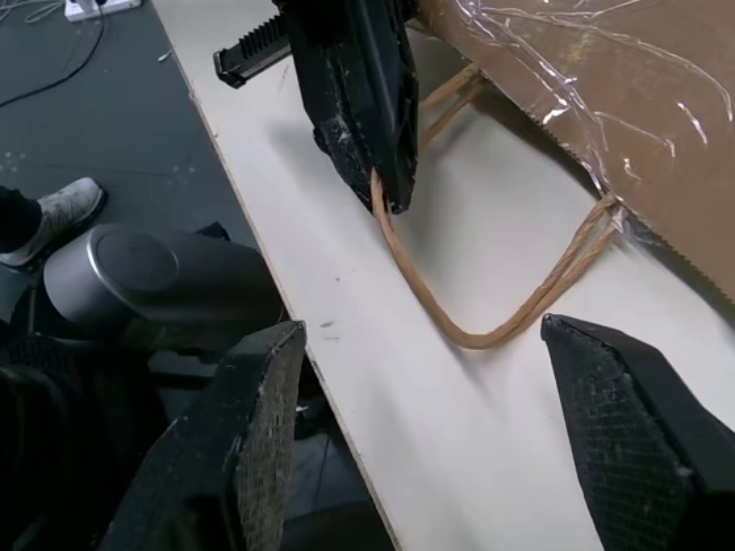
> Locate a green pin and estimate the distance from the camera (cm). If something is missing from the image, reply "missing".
missing
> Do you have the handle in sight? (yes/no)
yes
